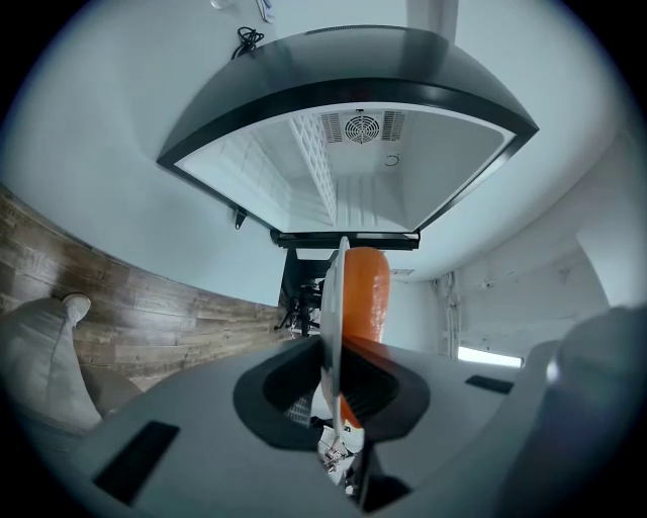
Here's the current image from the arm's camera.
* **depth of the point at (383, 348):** 8 cm
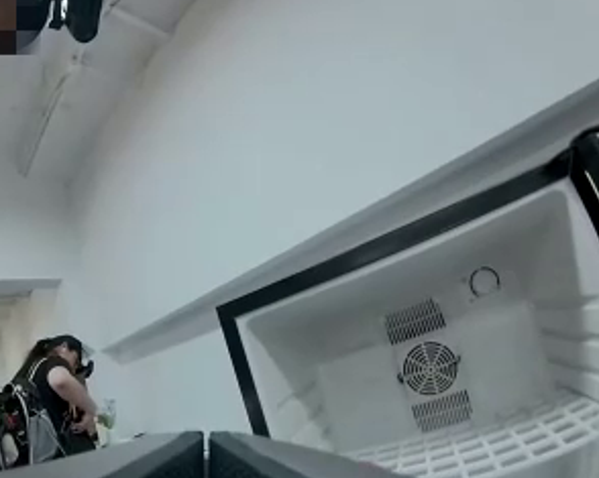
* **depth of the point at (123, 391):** 169 cm
